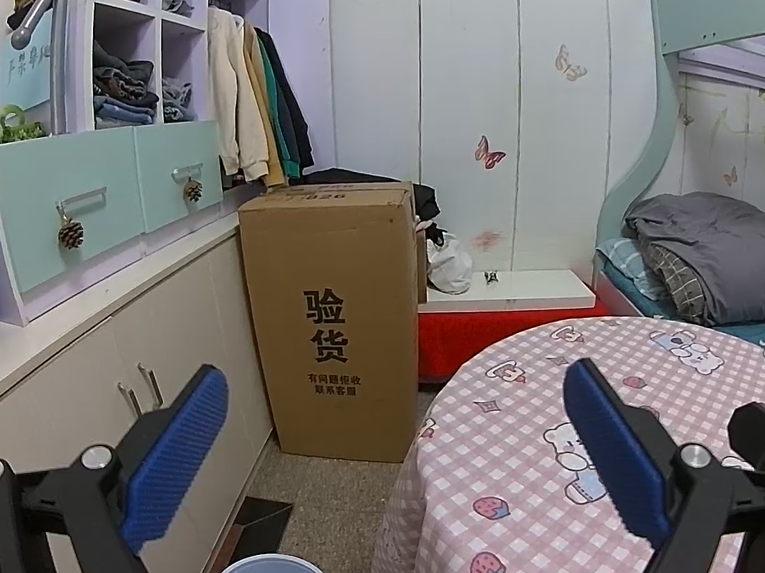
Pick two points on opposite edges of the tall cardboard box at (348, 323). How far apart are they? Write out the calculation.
True size ≈ 45.2 cm
Opposite edges: (254, 328), (416, 320)
Size in the image = √((416 − 254)² + (328 − 320)²) = 162 px
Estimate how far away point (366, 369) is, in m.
1.159
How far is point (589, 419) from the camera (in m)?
0.094
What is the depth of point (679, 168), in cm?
158.1
